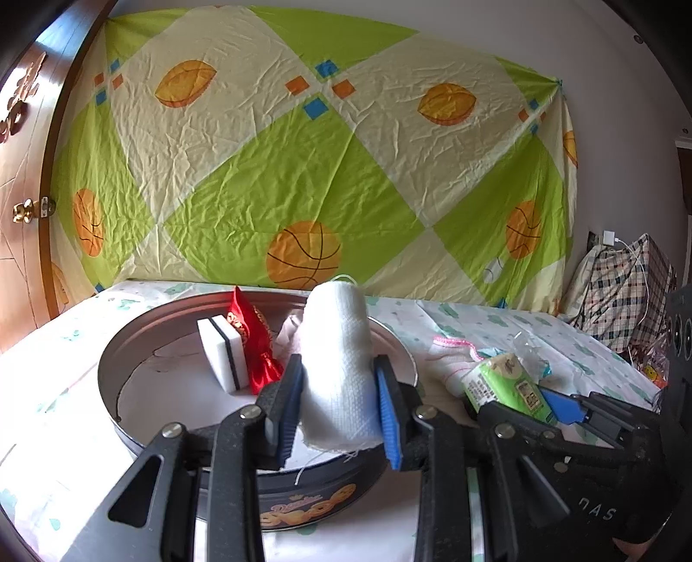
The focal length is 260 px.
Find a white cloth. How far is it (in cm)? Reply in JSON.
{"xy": [340, 416], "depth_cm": 9.4}
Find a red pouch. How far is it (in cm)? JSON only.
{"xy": [243, 317], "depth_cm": 24.9}
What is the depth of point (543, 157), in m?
0.484
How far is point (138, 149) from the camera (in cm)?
37.8
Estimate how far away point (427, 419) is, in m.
0.074
